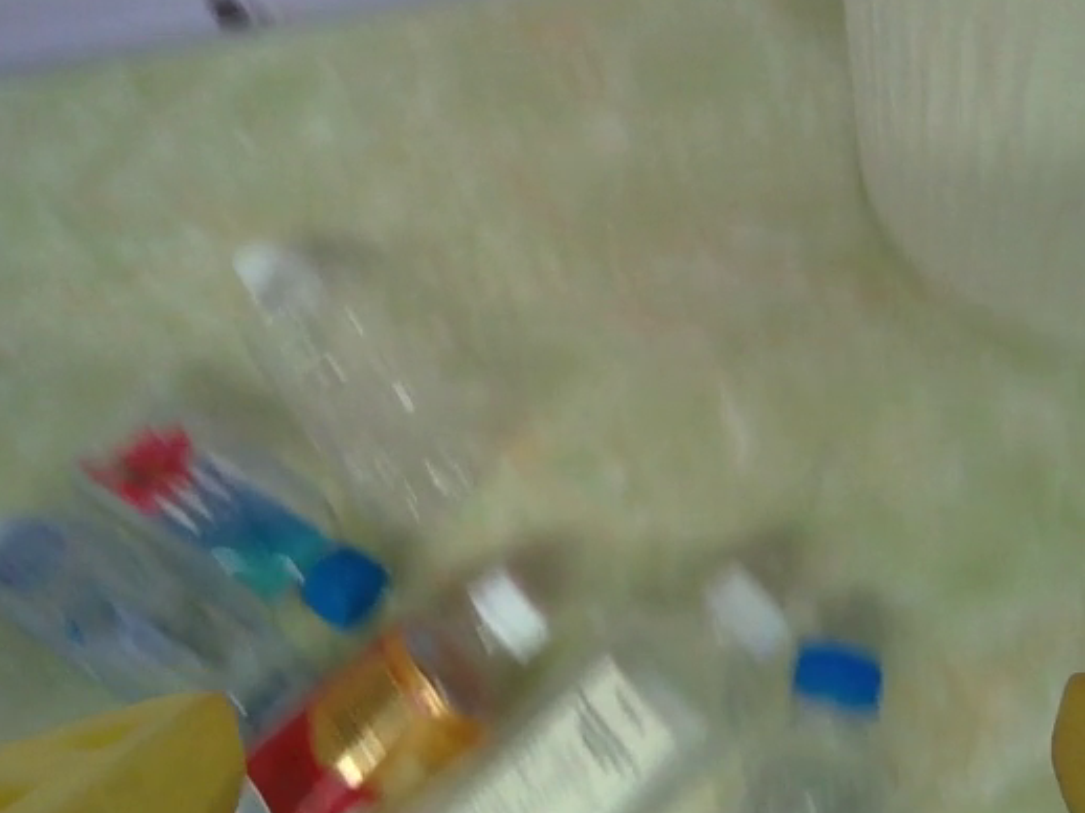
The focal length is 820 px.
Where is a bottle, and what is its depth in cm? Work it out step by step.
Position in the image: (426, 692)
Edge pixels: (346, 664), (439, 773)
Apparent size = √((439 − 346)² + (773 − 664)²) = 143 px
Actual size ≈ 5.1 cm
Distance = focal length × actual size / apparent size = 820 × 5.1 / 143 = 29.2 cm
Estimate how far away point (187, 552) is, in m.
0.33
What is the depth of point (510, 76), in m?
0.46
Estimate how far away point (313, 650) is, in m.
0.36
